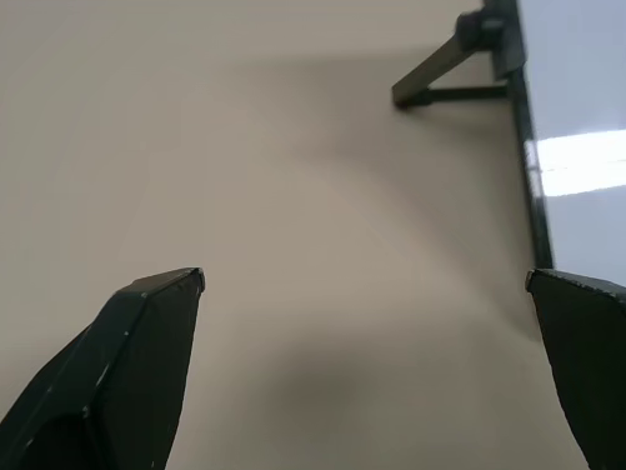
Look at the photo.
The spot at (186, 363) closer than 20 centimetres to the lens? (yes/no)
yes
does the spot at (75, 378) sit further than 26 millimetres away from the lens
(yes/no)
yes
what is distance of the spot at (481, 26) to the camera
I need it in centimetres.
16.7 centimetres
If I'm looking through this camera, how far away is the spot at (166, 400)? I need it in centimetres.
8.2 centimetres
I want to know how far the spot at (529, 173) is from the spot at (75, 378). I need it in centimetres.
14.9 centimetres
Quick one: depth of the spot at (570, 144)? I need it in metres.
0.164 metres
